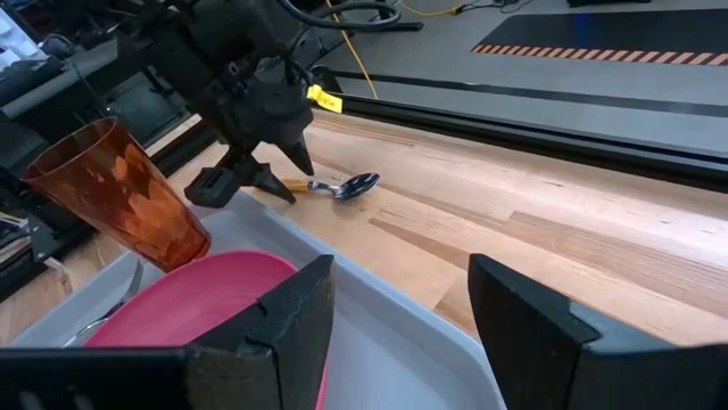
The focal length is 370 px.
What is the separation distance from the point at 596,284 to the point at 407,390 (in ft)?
0.471

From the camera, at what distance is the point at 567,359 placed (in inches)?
2.42

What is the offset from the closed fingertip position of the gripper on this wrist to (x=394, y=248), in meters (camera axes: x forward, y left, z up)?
(0.218, -0.010, -0.021)

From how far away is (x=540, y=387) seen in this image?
69 millimetres

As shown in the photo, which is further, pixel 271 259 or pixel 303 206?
pixel 303 206

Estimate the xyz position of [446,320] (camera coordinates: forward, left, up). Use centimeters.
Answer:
(26.3, -5.4, -8.3)

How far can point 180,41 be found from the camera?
0.290m

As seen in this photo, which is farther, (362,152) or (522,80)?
(522,80)

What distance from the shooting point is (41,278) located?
1.676ft

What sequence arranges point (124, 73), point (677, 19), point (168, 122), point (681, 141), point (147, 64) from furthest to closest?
point (168, 122)
point (677, 19)
point (681, 141)
point (124, 73)
point (147, 64)

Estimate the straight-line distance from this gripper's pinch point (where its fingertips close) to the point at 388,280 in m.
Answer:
0.201

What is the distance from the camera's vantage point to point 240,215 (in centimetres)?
43.3

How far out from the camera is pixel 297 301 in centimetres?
7.3

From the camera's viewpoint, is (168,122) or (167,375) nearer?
(167,375)

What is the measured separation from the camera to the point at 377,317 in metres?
0.278

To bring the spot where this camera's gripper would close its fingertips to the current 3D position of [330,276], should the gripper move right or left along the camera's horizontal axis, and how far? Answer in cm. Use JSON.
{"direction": "left", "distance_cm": 2.1}

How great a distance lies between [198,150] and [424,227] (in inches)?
18.38

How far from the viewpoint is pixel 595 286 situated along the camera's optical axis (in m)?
0.244

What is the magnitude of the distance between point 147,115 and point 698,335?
12.709 feet

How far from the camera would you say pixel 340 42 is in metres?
3.519

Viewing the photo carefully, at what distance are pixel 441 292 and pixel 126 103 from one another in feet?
12.386

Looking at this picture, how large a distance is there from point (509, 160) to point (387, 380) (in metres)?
0.231

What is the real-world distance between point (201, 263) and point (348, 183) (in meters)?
0.166

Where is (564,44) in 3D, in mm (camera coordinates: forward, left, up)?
(2128, -1123, 927)

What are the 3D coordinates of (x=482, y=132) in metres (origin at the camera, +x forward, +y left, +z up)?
(0.384, -0.116, 0.075)

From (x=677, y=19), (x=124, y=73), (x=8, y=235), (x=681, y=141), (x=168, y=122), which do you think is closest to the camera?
(x=8, y=235)

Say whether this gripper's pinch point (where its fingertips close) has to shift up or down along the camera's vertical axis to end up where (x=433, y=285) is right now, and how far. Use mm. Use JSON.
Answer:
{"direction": "down", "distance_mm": 44}
